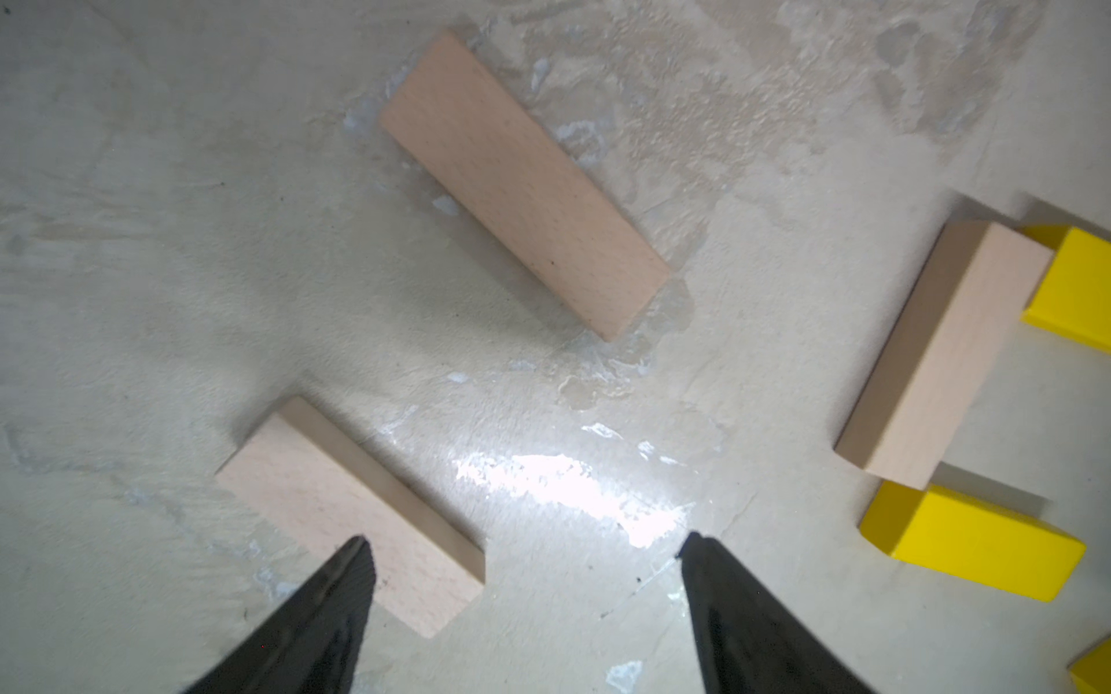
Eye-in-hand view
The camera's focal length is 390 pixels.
Query: Hey, how wide's the wooden bar at (453, 117) in cm? Round it. Number only.
Result: 3
Query: Which of the yellow bar at (943, 531) and the wooden bar at (453, 117) is the camera farther from?
Result: yellow bar
